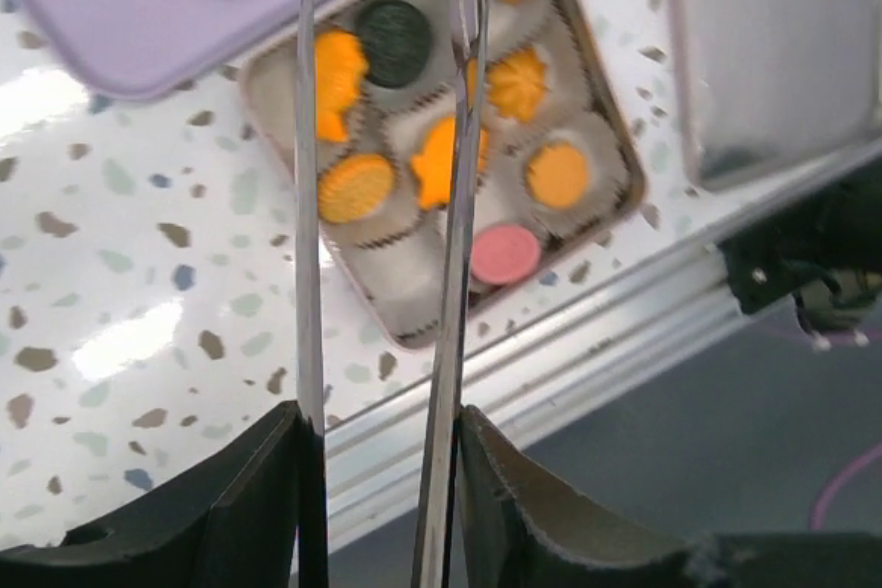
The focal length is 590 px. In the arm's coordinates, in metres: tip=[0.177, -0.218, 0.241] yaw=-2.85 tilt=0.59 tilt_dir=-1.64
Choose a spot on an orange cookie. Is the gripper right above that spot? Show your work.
Orange cookie: pixel (357, 186)
Going straight down, the gripper lands at: (307, 249)
Gap right in the picture ≈ 0.026 m
Gap up in the picture ≈ 0.041 m
Picture right, in the arm's axes = (cos(yaw), sin(yaw)) = (cos(-2.85), sin(-2.85)) = (-0.958, -0.287)
Picture up, in the arm's axes = (-sin(yaw), cos(yaw)) = (0.287, -0.958)
Move = gap right * picture right + gap up * picture up = 0.026 * (-0.958, -0.287) + 0.041 * (0.287, -0.958) = (-0.013, -0.047) m
Target = tip + move = (0.177, -0.218) + (-0.013, -0.047) = (0.164, -0.265) m
Distance to move = sqrt((-0.013)^2 + (-0.047)^2) = 0.049 m
Lined up (within 0.02 m)? 0.049 >= 0.02, so no
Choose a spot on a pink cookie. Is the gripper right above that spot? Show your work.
Pink cookie: pixel (508, 251)
Going straight down, the gripper lands at: (307, 249)
Gap right in the picture ≈ 0.121 m
Gap up in the picture ≈ -0.001 m
Picture right, in the arm's axes = (cos(yaw), sin(yaw)) = (cos(-2.85), sin(-2.85)) = (-0.958, -0.287)
Picture up, in the arm's axes = (-sin(yaw), cos(yaw)) = (0.287, -0.958)
Move = gap right * picture right + gap up * picture up = 0.121 * (-0.958, -0.287) + (-0.001) * (0.287, -0.958) = (-0.116, -0.034) m
Target = tip + move = (0.177, -0.218) + (-0.116, -0.034) = (0.061, -0.252) m
Distance to move = sqrt((-0.116)^2 + (-0.034)^2) = 0.121 m
Lined up (within 0.02 m)? 0.121 >= 0.02, so no
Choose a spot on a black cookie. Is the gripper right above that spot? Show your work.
Black cookie: pixel (393, 30)
Going straight down, the gripper lands at: (307, 249)
Gap right in the picture ≈ 0.051 m
Gap up in the picture ≈ 0.124 m
Picture right, in the arm's axes = (cos(yaw), sin(yaw)) = (cos(-2.85), sin(-2.85)) = (-0.958, -0.287)
Picture up, in the arm's axes = (-sin(yaw), cos(yaw)) = (0.287, -0.958)
Move = gap right * picture right + gap up * picture up = 0.051 * (-0.958, -0.287) + 0.124 * (0.287, -0.958) = (-0.013, -0.133) m
Target = tip + move = (0.177, -0.218) + (-0.013, -0.133) = (0.164, -0.351) m
Distance to move = sqrt((-0.013)^2 + (-0.133)^2) = 0.134 m
Lined up (within 0.02 m)? 0.134 >= 0.02, so no
